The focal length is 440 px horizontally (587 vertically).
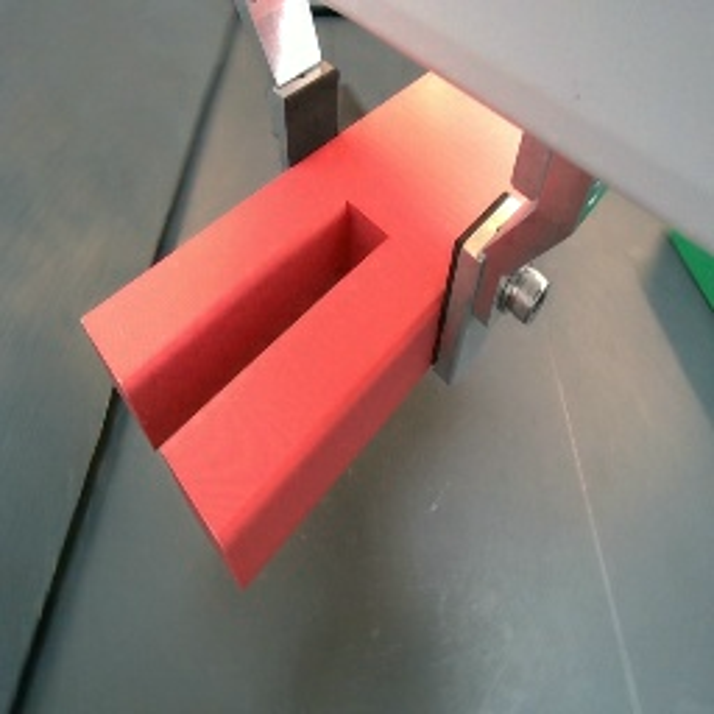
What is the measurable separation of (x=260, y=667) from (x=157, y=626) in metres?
0.05

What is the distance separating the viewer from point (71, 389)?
8.77 inches

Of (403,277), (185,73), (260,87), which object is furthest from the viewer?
(260,87)

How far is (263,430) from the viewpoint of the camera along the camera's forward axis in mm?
104

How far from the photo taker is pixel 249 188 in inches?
13.09

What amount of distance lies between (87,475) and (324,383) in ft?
0.57

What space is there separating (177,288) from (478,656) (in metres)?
0.16

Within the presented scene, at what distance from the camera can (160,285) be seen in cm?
12.4

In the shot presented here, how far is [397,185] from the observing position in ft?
0.49

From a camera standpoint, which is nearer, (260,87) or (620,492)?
(620,492)

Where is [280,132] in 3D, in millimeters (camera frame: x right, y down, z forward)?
(-24, -59, 152)

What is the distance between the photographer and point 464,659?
0.18 metres

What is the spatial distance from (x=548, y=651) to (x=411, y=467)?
84mm

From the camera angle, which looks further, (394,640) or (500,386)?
(500,386)

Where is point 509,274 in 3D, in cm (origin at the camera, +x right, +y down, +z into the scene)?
(4.0, -1.6, 11.0)

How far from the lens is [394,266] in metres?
0.13

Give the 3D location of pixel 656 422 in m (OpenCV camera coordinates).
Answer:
(0.167, 0.025, 0.234)

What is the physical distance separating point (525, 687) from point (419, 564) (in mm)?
56

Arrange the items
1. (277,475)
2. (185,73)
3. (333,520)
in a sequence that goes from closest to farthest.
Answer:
(277,475)
(333,520)
(185,73)

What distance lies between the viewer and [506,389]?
0.25 metres

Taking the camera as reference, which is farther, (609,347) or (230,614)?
(609,347)

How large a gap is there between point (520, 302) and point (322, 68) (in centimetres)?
9.1

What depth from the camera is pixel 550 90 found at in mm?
62
